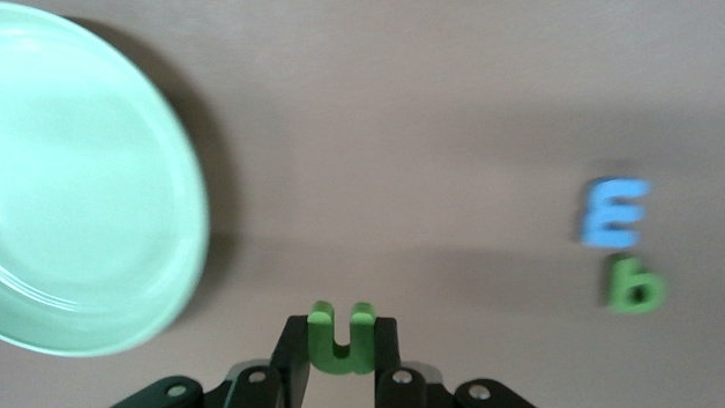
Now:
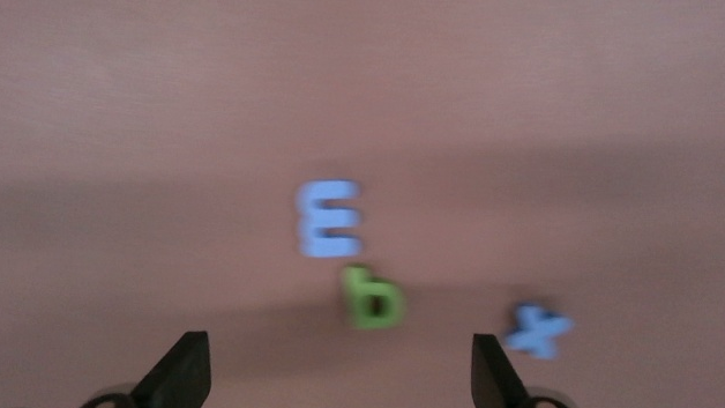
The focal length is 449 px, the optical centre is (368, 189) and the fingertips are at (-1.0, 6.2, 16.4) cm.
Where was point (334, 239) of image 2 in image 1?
[616, 232]
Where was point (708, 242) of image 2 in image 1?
out of view
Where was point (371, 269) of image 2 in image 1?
[643, 261]
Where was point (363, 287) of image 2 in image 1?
[630, 279]
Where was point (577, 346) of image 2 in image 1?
out of view
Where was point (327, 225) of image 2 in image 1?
[613, 220]
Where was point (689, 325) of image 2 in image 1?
out of view
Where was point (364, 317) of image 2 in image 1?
[624, 303]
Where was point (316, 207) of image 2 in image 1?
[608, 204]
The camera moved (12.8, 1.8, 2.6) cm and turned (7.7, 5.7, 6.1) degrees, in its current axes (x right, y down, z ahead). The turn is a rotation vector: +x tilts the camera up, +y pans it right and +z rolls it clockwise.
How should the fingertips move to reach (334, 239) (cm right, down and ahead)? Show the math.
Same point in image 1: (616, 232)
Lens distortion: small
Corrected for the turn = (616, 232) rotated by (-7.7, -5.7, -6.1) degrees = (570, 267)
Parallax in x = 570 - 334 = 236 px
Pixels from centre = 570 - 368 = 202 px
Depth = (focal length × move right - pixels from centre × move ahead) / parallax = (449 × 12.8 - 202 × 2.6) / 236 = (5747.2 - 525.2) / 236 = 5222 / 236 = 22.1 cm
Right of the camera = (x - centre x) × depth / focal length = (334 - 368) × 22.1 / 449 = -1.7 cm
Down from the camera = (y - centre y) × depth / focal length = (239 - 189) × 22.1 / 449 = 2.5 cm
From the fingertips = (right, down, depth) - fingertips = (-1.7, 2.5, 22.1) - (-1.0, 6.2, 16.4) = (-0.7, -3.7, 5.7) cm
Would closing now pinch that exact spot? no
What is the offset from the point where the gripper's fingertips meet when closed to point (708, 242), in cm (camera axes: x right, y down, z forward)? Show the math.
Same point in image 1: out of view, so can't triangulate
Depth ≈ 22.5 cm
Right of the camera ≈ 17.2 cm
Down from the camera ≈ 2.7 cm
From the fingertips = (right, down, depth) - fingertips = (17.2, 2.7, 22.5) - (-1.0, 6.2, 16.4) = (18.2, -3.5, 6.1) cm
Would closing now pinch that exact spot? no
